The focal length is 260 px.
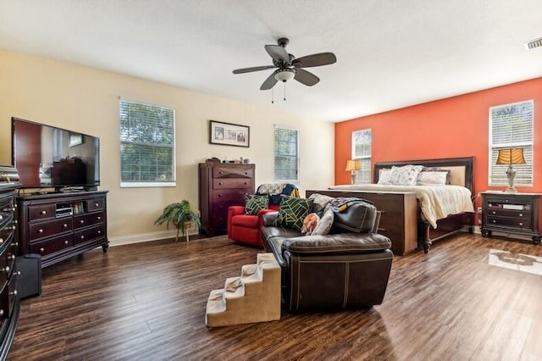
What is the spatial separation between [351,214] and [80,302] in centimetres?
242

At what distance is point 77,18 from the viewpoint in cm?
257

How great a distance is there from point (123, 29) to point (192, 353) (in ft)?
10.3

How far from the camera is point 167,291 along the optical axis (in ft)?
7.86

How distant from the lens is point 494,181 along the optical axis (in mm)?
4641

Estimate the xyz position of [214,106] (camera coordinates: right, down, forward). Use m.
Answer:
(-1.12, -1.47, 5.11)

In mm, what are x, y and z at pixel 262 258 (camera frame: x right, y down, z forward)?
(-66, 642, 2111)

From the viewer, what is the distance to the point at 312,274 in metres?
1.86

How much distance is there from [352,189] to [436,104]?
9.12 feet

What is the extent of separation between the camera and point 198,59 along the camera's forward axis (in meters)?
3.50

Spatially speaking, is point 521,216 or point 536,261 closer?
point 536,261

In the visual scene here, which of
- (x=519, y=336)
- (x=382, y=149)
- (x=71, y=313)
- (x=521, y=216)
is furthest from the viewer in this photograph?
(x=382, y=149)

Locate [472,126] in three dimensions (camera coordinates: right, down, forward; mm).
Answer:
(3797, -1011, 4844)

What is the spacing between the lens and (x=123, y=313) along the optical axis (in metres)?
2.00

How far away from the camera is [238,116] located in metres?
5.45

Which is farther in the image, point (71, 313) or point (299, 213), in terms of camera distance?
point (299, 213)

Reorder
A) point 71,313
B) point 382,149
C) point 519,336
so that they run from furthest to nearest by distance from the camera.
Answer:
point 382,149
point 71,313
point 519,336

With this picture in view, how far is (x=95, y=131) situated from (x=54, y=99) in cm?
60

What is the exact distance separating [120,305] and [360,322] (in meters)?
1.92

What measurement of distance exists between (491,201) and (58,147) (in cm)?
645

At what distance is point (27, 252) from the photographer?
2.58 metres

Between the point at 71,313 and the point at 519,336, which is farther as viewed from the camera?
the point at 71,313

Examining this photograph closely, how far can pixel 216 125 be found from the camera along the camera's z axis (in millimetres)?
5098
